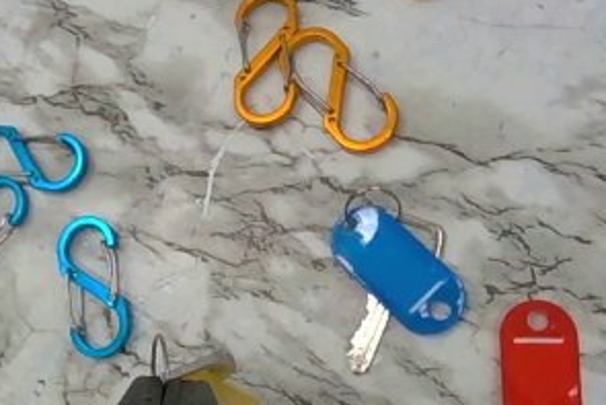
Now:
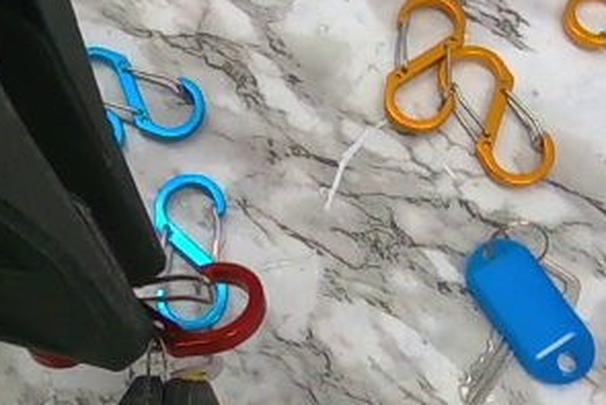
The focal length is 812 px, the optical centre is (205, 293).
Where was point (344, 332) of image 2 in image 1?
[236, 327]
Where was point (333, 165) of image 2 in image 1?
[204, 175]
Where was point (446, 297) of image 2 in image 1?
[322, 273]
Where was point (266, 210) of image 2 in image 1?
[152, 232]
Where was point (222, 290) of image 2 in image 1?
[125, 314]
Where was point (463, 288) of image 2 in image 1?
[335, 261]
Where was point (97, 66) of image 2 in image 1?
out of view
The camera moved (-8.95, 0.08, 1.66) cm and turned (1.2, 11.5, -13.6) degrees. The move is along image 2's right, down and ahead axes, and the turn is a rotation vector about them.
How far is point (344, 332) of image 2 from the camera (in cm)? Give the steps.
Match in image 1: (236, 327)
Lens distortion: small
Corrected for the turn = (236, 327) rotated by (-1.2, -11.5, 13.6) degrees = (62, 331)
Shift in x = 62 - 344 = -282 px
Pixels from centre = 62 - 205 = -143 px
Depth = (focal length × move right - pixels from centre × move ahead) / shift = (812 × (-8.95) - (-143) × 1.66) / (-282) = (-7267.4 - (-237.38)) / (-282) = -7030.02 / (-282) = 24.9 cm
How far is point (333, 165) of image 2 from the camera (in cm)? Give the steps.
Match in image 1: (204, 175)
Lens distortion: small
Corrected for the turn = (204, 175) rotated by (-1.2, -11.5, 13.6) degrees = (67, 174)
Shift in x = 67 - 333 = -266 px
Pixels from centre = 67 - 205 = -138 px
Depth = (focal length × move right - pixels from centre × move ahead) / shift = (812 × (-8.95) - (-138) × 1.66) / (-266) = (-7267.4 - (-229.08)) / (-266) = -7038.32 / (-266) = 26.5 cm
